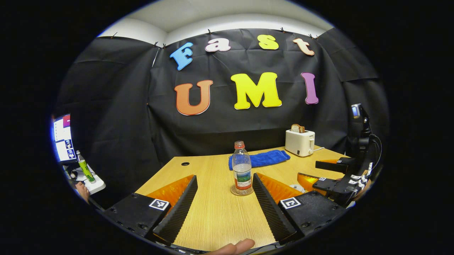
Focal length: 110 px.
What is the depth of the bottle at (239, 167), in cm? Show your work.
Actual size: about 5.7 cm
Endpoints: (232, 167), (251, 167)
Size in the image = 251 - 232 = 19 px
Distance from the camera = focal length * actual size / size in the image = 110 * 5.7 / 19 = 33.0 cm
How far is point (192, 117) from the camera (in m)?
0.747
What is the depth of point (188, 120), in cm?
74.8
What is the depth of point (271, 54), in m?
0.666
